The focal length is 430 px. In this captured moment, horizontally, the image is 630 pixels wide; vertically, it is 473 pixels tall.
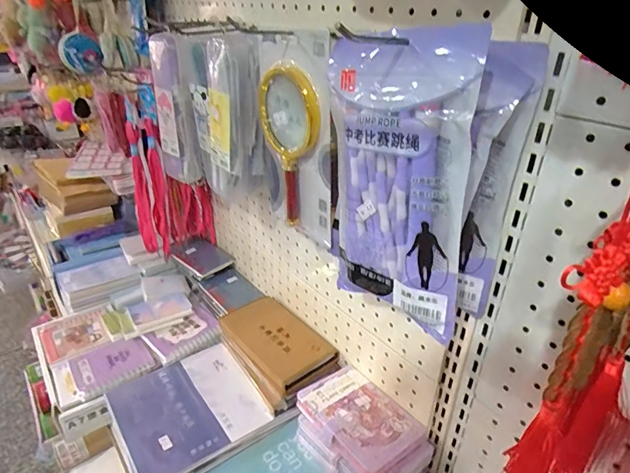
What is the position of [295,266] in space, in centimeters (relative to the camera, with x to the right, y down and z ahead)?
(-3.1, 4.8, 68.0)

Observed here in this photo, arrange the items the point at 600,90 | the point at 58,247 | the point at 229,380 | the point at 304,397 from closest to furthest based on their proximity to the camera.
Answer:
the point at 600,90 < the point at 304,397 < the point at 229,380 < the point at 58,247

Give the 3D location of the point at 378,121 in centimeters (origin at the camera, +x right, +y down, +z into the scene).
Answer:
(5.0, -9.0, 33.3)

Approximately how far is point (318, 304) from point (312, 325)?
0.05 meters

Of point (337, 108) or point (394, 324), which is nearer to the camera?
point (337, 108)

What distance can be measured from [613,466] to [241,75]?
0.53m

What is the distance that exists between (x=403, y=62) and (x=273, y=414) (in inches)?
19.69

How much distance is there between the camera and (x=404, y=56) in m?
0.31

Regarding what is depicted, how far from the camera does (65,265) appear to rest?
2.954 feet

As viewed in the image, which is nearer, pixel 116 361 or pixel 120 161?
pixel 116 361

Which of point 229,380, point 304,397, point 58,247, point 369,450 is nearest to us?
point 369,450

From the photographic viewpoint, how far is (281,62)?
433mm

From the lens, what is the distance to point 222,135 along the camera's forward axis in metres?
0.54

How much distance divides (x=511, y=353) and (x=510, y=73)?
249mm

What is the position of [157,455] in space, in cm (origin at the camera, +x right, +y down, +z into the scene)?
(-20.3, 28.2, 54.9)

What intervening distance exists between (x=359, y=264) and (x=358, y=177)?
0.273 feet

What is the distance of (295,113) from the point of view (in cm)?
43.1

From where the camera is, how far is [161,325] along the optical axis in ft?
2.40

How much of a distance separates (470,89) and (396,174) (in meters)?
0.09

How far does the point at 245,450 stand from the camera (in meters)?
0.58

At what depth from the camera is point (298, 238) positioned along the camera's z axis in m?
0.65

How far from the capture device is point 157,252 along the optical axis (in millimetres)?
897

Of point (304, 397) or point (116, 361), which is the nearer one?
point (304, 397)
